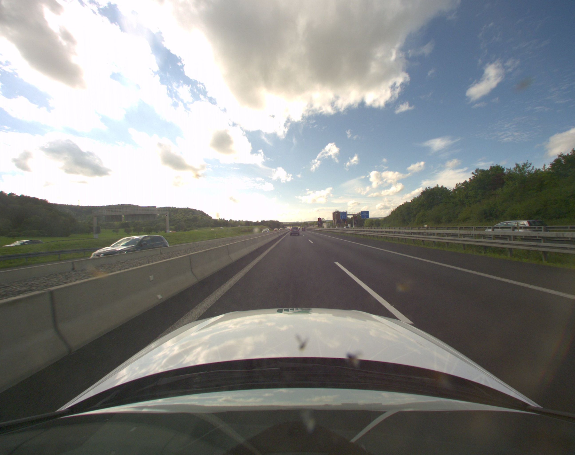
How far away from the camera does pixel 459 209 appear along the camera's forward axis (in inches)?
1992

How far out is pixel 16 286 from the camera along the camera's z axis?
149 inches

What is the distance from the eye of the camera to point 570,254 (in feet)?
26.2

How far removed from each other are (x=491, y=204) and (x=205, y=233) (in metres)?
64.2

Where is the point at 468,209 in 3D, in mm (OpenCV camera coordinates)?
(37218, -3413, 45267)

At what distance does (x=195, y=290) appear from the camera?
17.6 feet

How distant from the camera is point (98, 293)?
3.32 meters

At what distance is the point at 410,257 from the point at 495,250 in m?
4.61

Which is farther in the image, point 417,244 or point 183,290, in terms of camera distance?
point 417,244

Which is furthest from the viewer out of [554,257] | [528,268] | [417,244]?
[417,244]

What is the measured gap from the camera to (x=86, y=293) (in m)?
3.14

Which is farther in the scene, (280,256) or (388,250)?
(388,250)

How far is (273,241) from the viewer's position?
25.3m

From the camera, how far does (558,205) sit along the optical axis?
2664 cm

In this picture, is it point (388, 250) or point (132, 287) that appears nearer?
point (132, 287)

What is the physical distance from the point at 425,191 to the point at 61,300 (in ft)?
254

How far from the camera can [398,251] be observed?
12867 mm

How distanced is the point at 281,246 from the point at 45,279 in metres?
13.9

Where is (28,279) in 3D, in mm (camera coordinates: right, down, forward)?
(-5390, 1078, 4418)

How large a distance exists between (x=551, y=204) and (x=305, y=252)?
118 ft

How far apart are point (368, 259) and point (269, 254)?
5.44 meters

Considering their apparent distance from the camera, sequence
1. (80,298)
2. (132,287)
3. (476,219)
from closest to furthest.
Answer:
(80,298), (132,287), (476,219)

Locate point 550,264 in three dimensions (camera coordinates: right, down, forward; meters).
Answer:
(9.34, 1.37, 7.76)
